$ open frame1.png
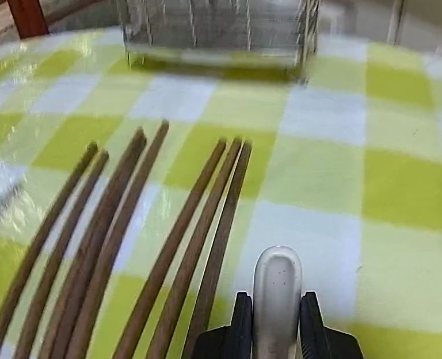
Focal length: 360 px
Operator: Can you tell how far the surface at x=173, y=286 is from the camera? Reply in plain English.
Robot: Roughly 16.0 centimetres.
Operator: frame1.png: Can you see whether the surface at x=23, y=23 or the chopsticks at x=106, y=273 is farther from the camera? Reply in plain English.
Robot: The surface at x=23, y=23.
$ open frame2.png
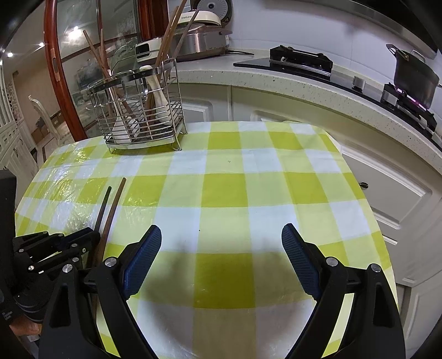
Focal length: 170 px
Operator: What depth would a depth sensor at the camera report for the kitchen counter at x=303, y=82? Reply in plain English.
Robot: Close to 27.1 centimetres.
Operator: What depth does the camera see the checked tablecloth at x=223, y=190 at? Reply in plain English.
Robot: It's about 21.8 centimetres away.
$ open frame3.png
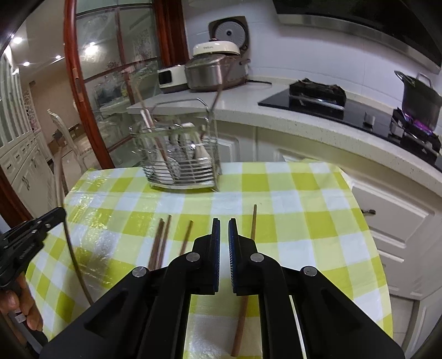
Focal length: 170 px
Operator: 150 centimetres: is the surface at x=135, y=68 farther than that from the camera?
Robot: no
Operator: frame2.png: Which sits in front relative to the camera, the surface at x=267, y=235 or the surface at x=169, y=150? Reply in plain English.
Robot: The surface at x=267, y=235, I think.
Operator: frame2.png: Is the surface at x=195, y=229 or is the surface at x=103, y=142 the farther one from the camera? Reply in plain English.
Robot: The surface at x=103, y=142 is farther.
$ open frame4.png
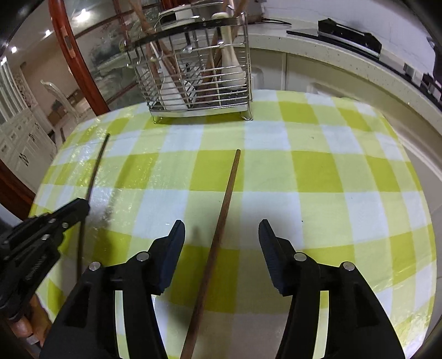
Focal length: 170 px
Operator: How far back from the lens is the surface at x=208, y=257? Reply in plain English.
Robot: Around 13.7 centimetres.
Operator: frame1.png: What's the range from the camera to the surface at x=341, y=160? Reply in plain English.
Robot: Approximately 20.3 centimetres.
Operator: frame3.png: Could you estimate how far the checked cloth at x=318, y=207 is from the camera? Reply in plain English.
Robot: It's about 28.3 centimetres away.
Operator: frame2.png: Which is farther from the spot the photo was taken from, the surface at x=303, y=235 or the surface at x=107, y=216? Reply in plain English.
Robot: That's the surface at x=107, y=216.
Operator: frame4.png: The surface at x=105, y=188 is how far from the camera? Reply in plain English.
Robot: Around 19.8 centimetres.
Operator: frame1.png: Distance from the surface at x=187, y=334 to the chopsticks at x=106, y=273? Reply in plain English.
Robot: About 5.4 centimetres.
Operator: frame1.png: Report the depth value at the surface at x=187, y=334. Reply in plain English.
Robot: Depth: 14.4 centimetres.
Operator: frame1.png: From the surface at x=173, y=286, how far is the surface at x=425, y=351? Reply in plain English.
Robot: About 12.0 centimetres, straight-line.
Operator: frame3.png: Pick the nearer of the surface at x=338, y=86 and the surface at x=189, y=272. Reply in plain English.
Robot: The closer one is the surface at x=189, y=272.
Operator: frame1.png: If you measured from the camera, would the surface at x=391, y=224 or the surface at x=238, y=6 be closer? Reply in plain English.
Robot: The surface at x=391, y=224 is nearer.
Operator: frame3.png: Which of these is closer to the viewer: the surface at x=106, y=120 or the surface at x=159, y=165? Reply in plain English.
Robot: Looks like the surface at x=159, y=165.
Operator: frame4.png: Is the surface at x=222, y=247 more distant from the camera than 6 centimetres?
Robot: yes
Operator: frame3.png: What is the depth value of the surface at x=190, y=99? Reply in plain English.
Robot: It's 65.0 centimetres away.
